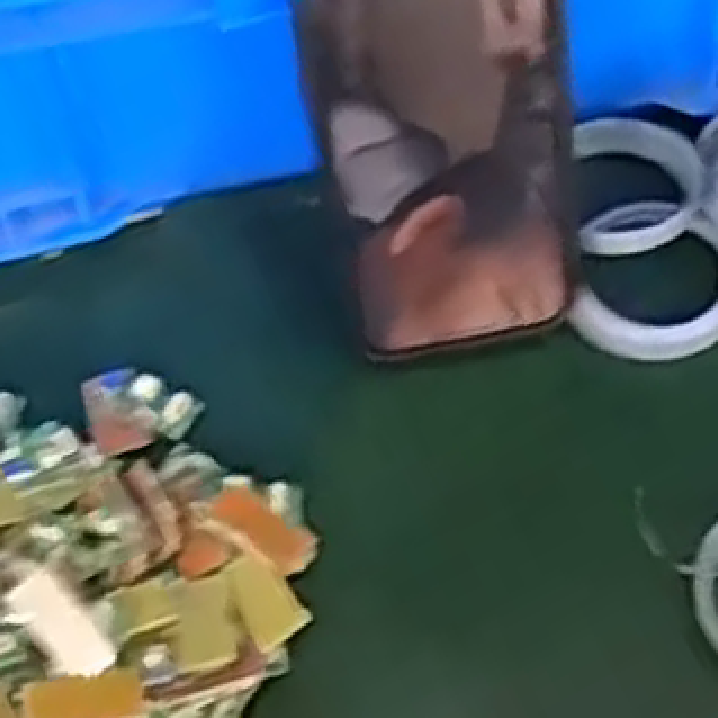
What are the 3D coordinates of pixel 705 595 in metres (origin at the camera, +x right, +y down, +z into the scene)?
(0.099, 0.068, 0.414)

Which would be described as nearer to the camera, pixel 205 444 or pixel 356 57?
pixel 356 57

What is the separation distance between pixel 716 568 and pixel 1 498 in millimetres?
212

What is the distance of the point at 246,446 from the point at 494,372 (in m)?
0.082

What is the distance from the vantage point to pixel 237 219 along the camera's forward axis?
50.2cm

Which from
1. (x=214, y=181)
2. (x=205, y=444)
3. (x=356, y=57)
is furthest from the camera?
(x=214, y=181)

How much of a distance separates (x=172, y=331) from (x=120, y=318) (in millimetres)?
20

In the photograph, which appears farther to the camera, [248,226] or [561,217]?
[248,226]

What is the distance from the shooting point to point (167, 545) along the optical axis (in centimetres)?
42.7

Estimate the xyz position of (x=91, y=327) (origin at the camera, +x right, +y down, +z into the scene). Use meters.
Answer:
(-0.089, -0.011, 0.492)

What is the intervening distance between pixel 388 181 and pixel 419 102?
2.6cm

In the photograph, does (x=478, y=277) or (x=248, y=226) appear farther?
(x=248, y=226)

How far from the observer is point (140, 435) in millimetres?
462

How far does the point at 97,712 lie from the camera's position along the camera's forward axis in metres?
0.404

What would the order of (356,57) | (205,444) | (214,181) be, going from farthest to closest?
(214,181)
(205,444)
(356,57)

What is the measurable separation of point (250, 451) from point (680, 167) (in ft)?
0.581

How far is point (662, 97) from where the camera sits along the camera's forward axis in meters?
0.510

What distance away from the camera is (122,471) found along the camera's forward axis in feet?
1.453

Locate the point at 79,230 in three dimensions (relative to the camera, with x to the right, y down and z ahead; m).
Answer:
(-0.094, -0.043, 0.497)

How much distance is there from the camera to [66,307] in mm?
498

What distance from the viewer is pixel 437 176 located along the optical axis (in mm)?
440

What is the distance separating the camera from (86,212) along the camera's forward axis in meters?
0.493

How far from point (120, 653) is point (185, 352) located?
0.359ft
